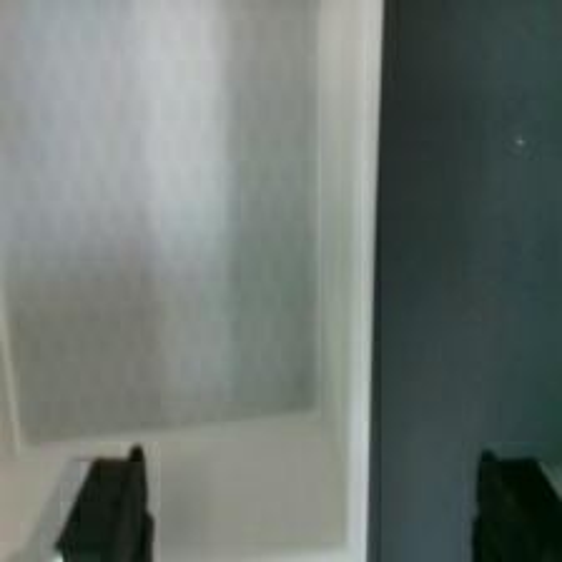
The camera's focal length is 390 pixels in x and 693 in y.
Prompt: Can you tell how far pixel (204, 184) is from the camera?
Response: Roughly 121 mm

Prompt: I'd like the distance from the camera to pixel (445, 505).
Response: Roughly 150 mm

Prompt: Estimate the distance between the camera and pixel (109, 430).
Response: Roughly 131 mm

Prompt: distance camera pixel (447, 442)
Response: Roughly 145 mm

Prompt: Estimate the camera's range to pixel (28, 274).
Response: Roughly 120 mm

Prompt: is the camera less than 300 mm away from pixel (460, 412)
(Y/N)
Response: Y

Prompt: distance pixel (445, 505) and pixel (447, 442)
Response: Roughly 15 mm

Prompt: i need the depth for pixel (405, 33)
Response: Roughly 120 mm

